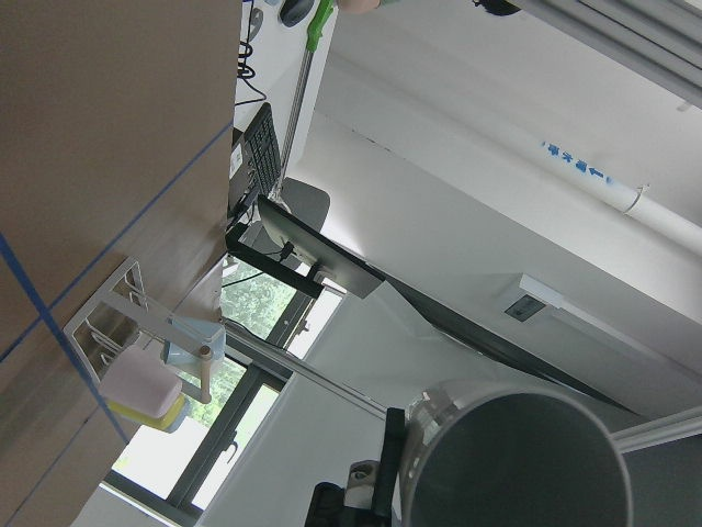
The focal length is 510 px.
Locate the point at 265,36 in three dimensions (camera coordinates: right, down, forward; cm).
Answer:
(-17.1, -46.0, 102.2)

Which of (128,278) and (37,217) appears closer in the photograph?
(37,217)

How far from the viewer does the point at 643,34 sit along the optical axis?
44.5 cm

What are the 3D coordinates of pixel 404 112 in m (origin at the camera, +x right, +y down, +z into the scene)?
(0.260, -0.759, 2.518)

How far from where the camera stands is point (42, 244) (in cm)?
51.5

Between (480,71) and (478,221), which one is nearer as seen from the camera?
(478,221)

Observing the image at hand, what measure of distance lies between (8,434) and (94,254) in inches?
10.45

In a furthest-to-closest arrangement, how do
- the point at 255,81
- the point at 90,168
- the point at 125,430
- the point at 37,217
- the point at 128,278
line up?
1. the point at 125,430
2. the point at 255,81
3. the point at 128,278
4. the point at 90,168
5. the point at 37,217

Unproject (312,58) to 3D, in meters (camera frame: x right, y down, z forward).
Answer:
(-0.102, -0.535, 1.314)

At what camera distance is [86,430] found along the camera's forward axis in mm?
920

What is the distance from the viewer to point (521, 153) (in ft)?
8.160

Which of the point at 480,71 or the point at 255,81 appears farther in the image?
the point at 480,71

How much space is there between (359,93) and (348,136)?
0.242 metres

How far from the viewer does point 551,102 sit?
2607 millimetres

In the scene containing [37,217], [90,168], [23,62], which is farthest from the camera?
[90,168]

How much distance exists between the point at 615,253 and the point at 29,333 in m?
2.461

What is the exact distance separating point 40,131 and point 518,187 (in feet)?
7.596

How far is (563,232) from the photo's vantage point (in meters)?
2.409

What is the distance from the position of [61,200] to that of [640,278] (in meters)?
2.504

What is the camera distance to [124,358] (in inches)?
25.93

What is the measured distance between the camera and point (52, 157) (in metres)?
0.462

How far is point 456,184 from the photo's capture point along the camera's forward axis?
2.395 meters

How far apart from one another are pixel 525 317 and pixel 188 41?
2.564 meters
